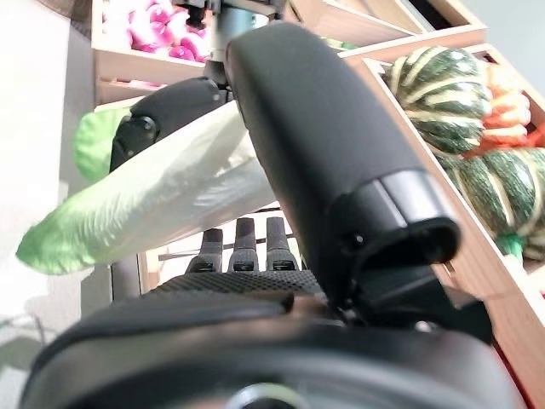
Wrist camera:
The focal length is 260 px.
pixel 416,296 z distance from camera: 2.2 in
